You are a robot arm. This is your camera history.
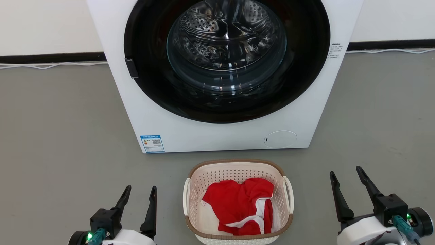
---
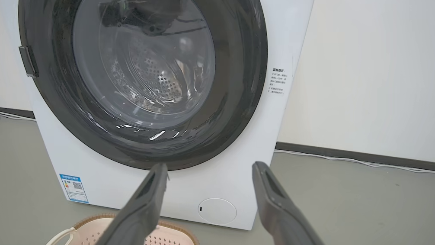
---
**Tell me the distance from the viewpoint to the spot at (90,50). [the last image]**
The spot at (90,50) sits about 49.7 centimetres away.

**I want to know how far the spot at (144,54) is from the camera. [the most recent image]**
The camera is 50.2 centimetres from the spot at (144,54).

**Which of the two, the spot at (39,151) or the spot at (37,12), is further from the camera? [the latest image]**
The spot at (39,151) is further away.

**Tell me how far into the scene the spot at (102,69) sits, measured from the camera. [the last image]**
Its depth is about 51.7 centimetres.

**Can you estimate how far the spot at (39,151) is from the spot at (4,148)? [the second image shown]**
approx 19.8 centimetres

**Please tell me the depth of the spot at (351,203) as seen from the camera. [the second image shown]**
About 86.7 centimetres from the camera.

